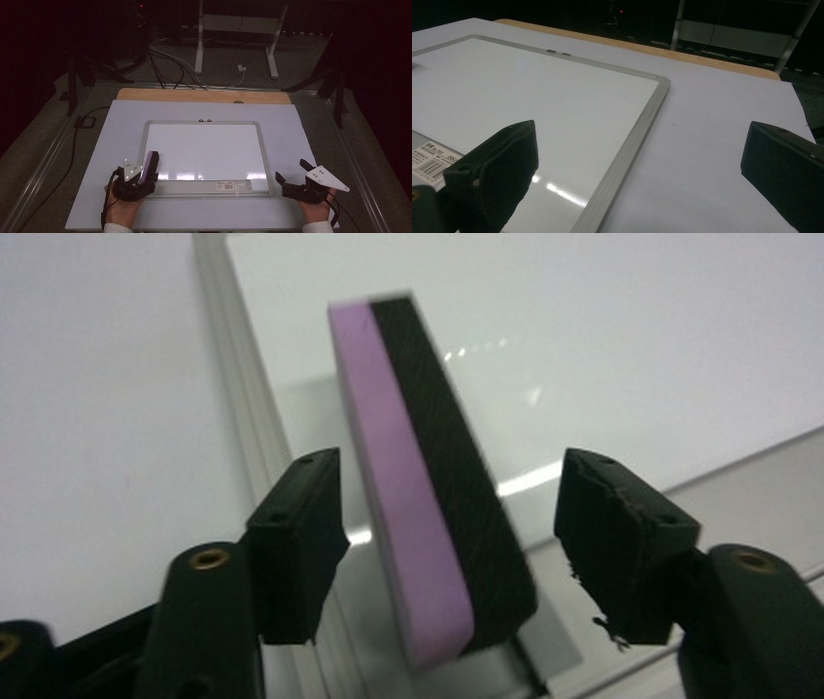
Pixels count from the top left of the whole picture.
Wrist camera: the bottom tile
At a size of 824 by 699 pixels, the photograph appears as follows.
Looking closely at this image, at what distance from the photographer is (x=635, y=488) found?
8.1 centimetres

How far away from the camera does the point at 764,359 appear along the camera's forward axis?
0.203 meters

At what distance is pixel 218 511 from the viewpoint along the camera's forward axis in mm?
161

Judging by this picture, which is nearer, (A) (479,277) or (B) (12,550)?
(B) (12,550)

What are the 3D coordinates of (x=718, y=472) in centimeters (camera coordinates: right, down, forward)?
(12.3, 0.3, 16.8)

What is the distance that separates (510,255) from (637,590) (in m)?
0.225

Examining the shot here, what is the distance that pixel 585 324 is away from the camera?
0.702 feet

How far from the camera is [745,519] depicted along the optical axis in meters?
0.156

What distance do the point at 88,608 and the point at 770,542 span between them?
0.240m

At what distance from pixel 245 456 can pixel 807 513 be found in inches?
8.46

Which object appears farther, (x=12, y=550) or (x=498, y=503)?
(x=12, y=550)

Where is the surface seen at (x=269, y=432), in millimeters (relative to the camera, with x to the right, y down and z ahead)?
(-59, -14, 173)

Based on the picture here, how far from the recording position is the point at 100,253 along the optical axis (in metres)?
0.252

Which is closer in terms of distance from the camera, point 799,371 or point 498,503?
point 498,503

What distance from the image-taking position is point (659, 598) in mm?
74

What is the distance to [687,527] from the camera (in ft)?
0.228

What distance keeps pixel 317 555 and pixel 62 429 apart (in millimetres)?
168
